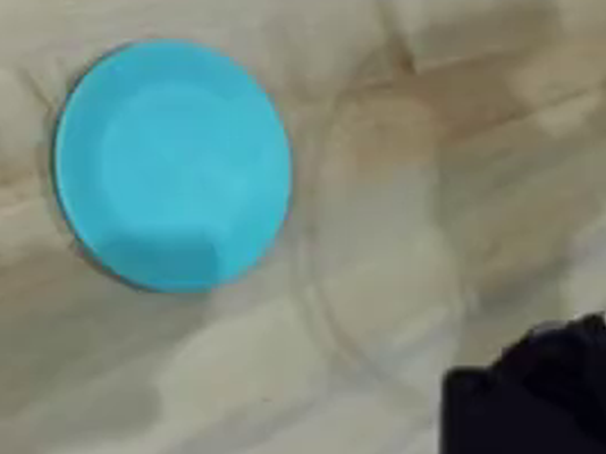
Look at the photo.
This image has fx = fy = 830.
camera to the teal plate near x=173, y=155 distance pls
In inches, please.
15.2 inches
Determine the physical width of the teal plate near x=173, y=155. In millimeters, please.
113 millimeters
